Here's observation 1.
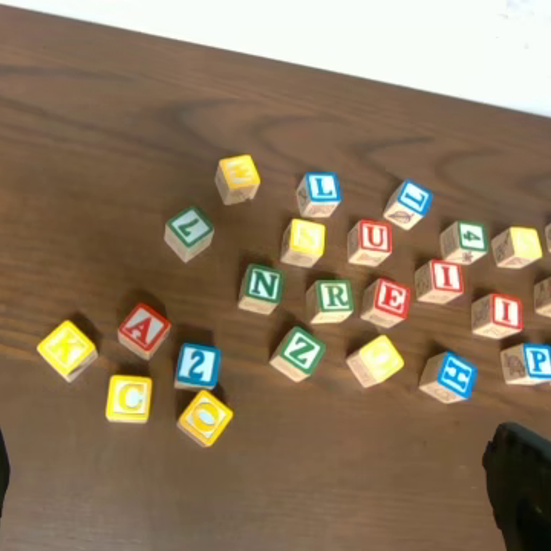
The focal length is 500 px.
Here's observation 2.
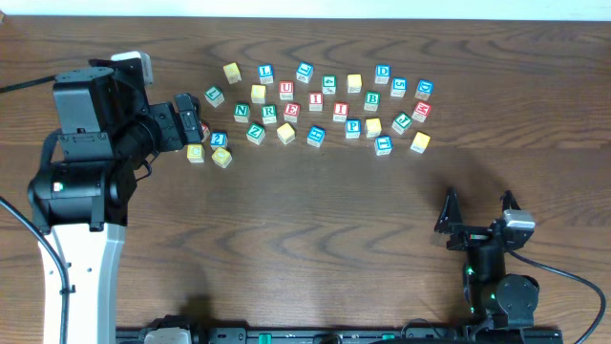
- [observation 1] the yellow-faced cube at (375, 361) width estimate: 4 centimeters
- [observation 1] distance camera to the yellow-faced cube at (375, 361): 40 centimeters
